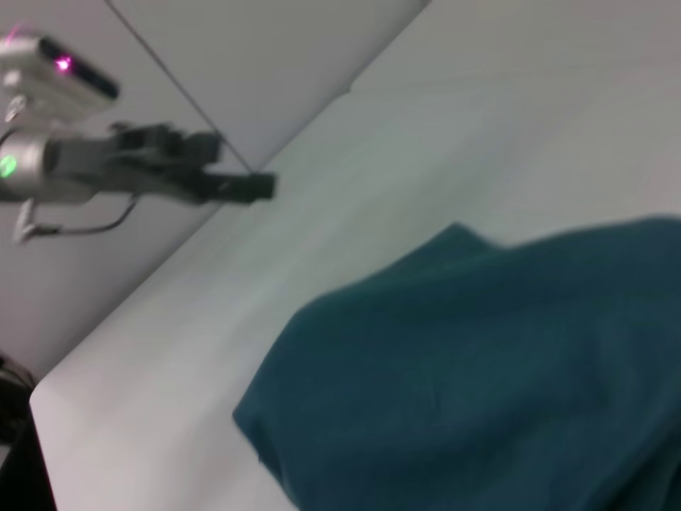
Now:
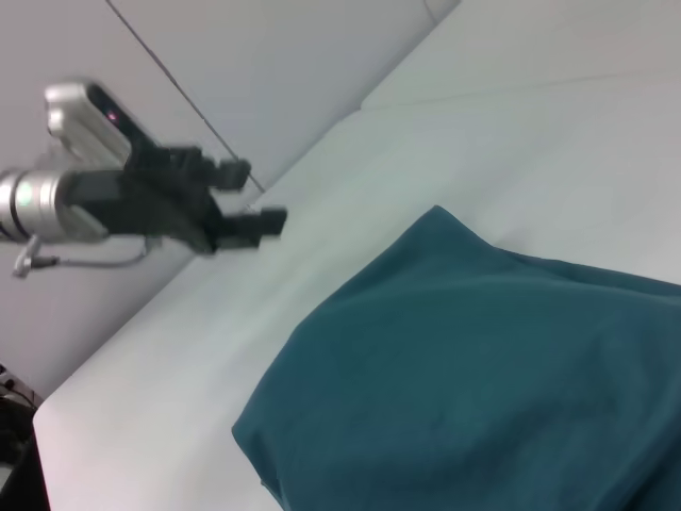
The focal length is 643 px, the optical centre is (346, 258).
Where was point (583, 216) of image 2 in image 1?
[570, 206]
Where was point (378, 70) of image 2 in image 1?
[368, 51]
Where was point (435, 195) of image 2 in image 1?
[426, 181]
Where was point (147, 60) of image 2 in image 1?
[136, 42]
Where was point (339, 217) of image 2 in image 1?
[331, 202]
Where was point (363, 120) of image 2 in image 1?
[353, 103]
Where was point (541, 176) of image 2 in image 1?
[529, 164]
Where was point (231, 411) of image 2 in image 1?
[228, 395]
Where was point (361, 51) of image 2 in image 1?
[351, 32]
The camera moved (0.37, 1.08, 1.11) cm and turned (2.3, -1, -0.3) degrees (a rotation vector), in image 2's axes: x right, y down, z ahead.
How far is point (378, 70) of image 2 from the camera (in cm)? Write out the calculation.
In image 1: (368, 51)
Lens distortion: small
Without the rotation = (368, 51) rotated by (-2.3, 1, 0.3) degrees = (380, 79)
Parallax in y = 79 - 70 = 9 px, too small to triangulate
Depth by eye ~ 99.7 cm
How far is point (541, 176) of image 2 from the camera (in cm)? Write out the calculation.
In image 1: (529, 164)
Lens distortion: small
Without the rotation = (529, 164) rotated by (-2.3, 1, 0.3) degrees = (541, 191)
Parallax in y = 191 - 176 = 15 px
Pixels from centre = 191 - 258 = -67 px
Depth = (focal length * move down - pixels from centre * move ahead) / parallax = (643 * 1.08 - (-67) * 1.11) / 15 = (694.44 - (-74.37)) / 15 = 768.81 / 15 = 51.3 cm
